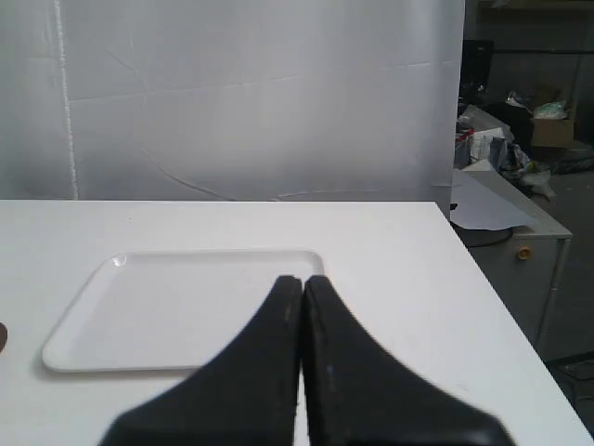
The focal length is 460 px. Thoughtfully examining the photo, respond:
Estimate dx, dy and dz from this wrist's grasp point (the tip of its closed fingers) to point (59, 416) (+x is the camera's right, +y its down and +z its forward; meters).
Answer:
(-0.180, 0.126, 0.228)

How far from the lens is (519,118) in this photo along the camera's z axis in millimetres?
3166

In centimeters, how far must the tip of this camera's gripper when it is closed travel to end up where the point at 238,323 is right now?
34.4

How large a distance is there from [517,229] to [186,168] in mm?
693

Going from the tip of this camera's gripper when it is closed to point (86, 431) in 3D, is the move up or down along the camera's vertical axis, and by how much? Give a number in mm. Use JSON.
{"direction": "down", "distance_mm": 132}

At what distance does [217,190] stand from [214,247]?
0.812 feet

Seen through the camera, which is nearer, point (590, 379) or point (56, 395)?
point (56, 395)

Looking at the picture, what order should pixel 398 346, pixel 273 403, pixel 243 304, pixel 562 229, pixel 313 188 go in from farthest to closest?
pixel 562 229, pixel 313 188, pixel 243 304, pixel 398 346, pixel 273 403

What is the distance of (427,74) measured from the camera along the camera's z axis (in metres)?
0.74

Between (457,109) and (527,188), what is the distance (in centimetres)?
230.1

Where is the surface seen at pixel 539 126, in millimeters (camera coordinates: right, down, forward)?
(1663, -532, 3156)

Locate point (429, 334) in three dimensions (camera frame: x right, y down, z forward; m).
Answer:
(0.127, 0.124, 0.440)

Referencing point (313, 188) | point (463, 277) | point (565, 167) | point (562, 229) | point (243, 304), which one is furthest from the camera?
point (565, 167)

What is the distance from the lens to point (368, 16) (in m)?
0.71

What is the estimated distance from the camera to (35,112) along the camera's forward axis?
752 millimetres

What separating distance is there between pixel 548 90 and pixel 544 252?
2.95 m

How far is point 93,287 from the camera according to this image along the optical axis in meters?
0.49

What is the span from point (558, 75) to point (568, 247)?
9.672 ft

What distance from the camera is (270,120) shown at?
770 mm

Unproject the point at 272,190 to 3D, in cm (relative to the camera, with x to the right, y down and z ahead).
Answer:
(-4.3, -2.6, 82.0)

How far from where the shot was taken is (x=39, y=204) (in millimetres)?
695

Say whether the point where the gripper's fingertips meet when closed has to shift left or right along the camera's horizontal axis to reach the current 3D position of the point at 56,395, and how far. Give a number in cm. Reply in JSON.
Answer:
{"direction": "left", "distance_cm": 19.2}

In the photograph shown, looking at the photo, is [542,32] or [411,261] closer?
[411,261]

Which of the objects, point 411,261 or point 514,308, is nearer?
point 411,261

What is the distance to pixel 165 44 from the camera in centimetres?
72.1

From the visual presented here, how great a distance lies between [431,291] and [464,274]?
6.0 centimetres

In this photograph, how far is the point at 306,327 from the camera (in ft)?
0.33
